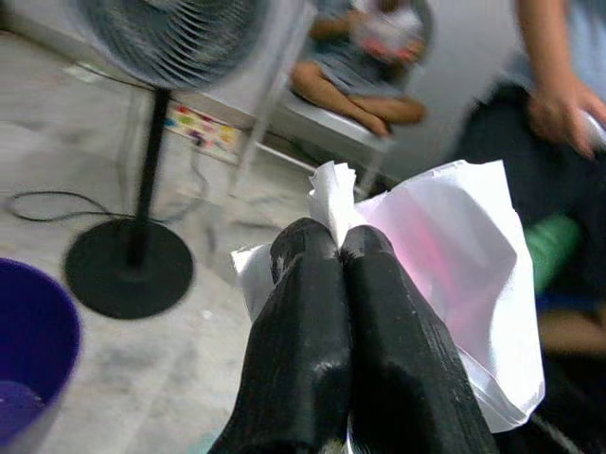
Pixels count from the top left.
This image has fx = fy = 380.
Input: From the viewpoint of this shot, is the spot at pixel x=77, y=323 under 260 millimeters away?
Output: no
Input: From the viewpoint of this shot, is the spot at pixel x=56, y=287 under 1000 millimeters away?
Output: yes
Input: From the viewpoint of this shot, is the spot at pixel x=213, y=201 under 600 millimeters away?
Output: no
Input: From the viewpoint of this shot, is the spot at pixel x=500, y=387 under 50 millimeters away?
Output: no
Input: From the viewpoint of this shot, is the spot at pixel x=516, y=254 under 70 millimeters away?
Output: no
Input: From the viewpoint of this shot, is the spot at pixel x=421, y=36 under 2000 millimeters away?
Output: yes
